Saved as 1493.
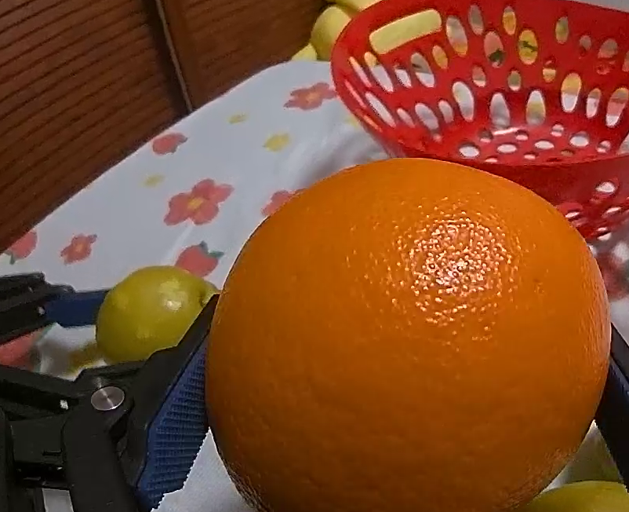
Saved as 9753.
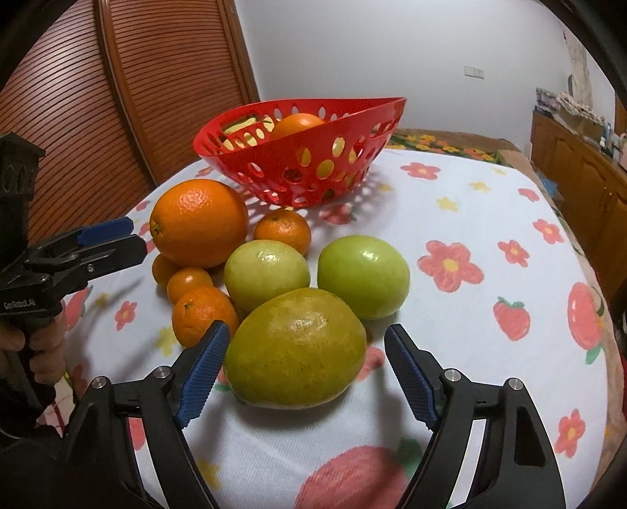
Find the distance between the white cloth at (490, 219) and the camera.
It's 19.2cm away.
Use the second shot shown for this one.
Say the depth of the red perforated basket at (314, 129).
Estimated at 14.7cm.
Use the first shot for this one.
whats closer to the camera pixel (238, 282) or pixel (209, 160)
Pixel (238, 282), by the look of it.
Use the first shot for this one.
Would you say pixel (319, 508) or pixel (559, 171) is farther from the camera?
Pixel (559, 171), it's more distant.
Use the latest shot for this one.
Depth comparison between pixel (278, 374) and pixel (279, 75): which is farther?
Pixel (279, 75) is the more distant one.
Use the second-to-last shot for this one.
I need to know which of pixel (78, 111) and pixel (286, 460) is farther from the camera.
Pixel (78, 111) is farther.
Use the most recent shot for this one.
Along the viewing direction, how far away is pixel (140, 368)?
About 14.5cm.
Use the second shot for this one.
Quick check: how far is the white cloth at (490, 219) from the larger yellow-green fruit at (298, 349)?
Somewhere around 22.9cm.
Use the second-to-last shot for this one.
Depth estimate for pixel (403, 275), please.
Roughly 6.7cm from the viewpoint.
